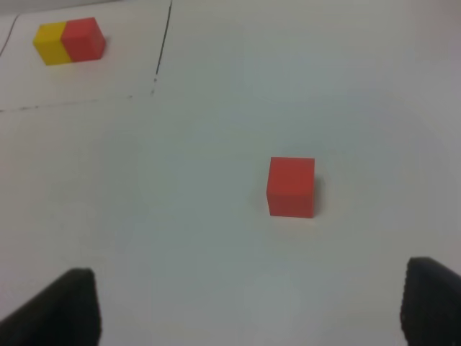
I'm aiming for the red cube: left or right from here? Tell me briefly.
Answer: Right, no doubt.
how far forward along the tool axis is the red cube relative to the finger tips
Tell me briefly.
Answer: Roughly 241 mm ahead of the tips.
